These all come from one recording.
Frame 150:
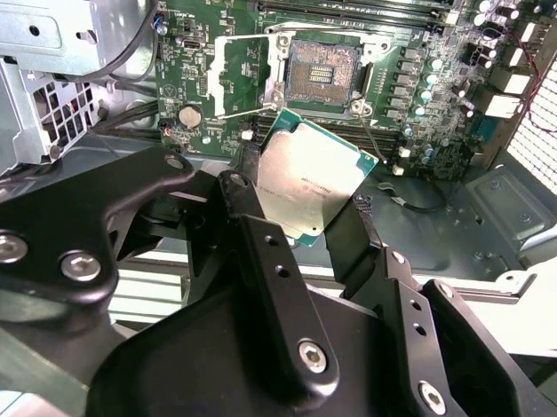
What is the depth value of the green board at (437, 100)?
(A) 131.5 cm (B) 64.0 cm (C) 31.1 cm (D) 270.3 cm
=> (C)
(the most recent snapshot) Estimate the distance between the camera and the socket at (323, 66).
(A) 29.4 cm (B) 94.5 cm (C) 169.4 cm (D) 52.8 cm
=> (A)
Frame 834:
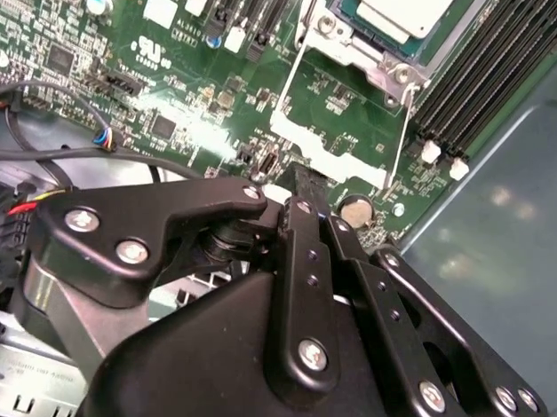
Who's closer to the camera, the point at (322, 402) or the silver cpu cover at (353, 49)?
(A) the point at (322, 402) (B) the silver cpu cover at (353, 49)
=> (A)
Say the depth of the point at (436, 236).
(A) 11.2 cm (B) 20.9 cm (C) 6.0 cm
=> (B)
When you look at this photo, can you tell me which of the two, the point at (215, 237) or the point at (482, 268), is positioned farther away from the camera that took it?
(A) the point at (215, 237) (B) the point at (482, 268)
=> (B)
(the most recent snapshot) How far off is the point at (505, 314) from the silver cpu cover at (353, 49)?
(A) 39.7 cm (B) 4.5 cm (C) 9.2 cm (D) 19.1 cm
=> (D)
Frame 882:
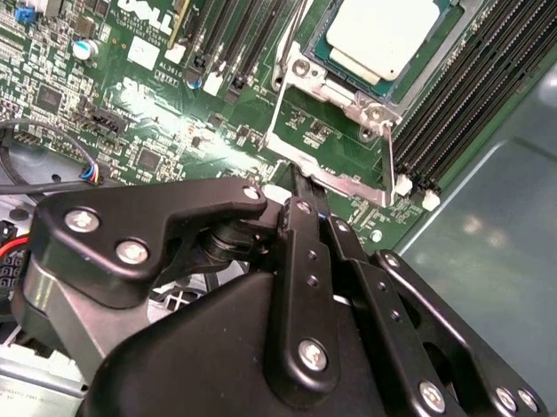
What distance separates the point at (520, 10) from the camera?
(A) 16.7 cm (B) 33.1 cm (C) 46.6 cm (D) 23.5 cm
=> (A)
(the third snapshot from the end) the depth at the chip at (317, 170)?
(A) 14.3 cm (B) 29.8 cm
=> (A)
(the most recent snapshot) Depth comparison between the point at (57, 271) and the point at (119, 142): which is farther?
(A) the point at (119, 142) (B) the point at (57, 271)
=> (A)
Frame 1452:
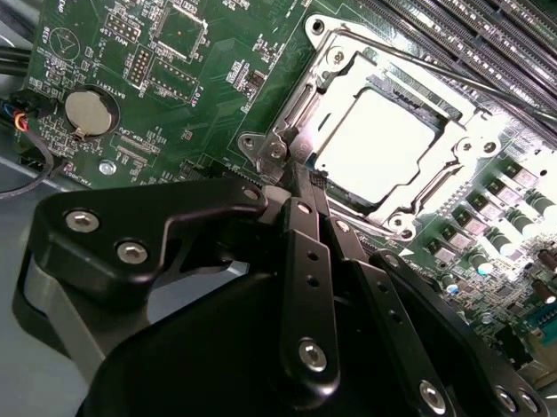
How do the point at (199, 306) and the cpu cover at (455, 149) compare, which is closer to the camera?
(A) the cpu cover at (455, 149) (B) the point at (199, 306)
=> (B)
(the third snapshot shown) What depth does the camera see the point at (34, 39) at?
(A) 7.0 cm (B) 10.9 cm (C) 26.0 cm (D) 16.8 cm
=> (D)
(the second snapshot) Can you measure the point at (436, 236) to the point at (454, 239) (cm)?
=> 1.4 cm
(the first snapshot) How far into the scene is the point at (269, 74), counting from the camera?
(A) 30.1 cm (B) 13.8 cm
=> (A)
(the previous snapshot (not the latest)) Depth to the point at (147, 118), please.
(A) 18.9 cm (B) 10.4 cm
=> (A)
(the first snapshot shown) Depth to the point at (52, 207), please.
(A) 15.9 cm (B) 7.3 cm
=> (B)
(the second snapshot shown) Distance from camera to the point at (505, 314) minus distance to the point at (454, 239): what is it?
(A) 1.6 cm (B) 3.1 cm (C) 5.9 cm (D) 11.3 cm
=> (B)
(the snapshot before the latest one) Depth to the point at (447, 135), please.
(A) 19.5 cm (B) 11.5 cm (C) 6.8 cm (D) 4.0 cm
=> (A)
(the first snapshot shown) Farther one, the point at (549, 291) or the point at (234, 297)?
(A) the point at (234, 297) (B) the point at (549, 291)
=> (B)
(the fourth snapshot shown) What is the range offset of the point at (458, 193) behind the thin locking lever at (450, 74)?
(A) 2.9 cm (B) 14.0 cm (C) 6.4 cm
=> (A)
